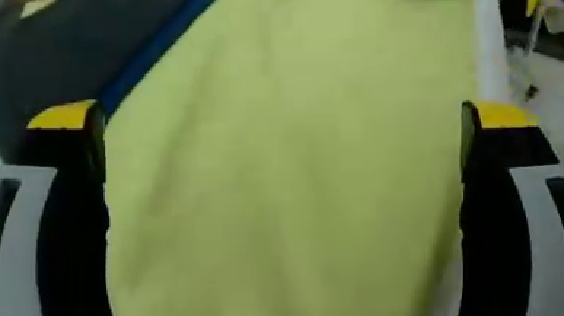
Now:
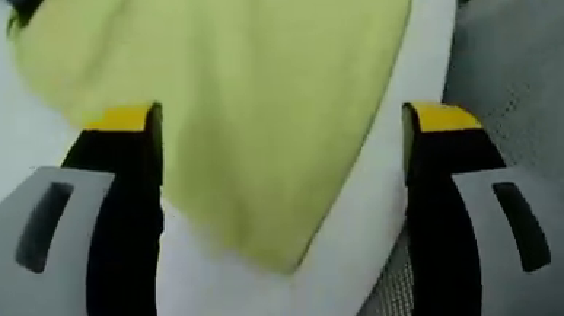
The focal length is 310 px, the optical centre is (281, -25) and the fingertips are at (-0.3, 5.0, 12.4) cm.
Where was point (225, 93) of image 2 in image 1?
[292, 299]
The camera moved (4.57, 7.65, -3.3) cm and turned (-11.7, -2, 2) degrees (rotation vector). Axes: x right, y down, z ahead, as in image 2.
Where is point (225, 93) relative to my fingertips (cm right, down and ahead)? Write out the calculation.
Same point in image 1: (292, 299)
Lens distortion: too large to triangulate
Depth by eye ≈ 15.1 cm
Right of the camera ≈ -2.9 cm
Down from the camera ≈ 6.2 cm
From the fingertips = (right, down, depth) - fingertips = (-2.9, 6.2, 15.1) - (-0.3, 5.0, 12.4) = (-2.6, 1.2, 2.7) cm
Between the fingers? no
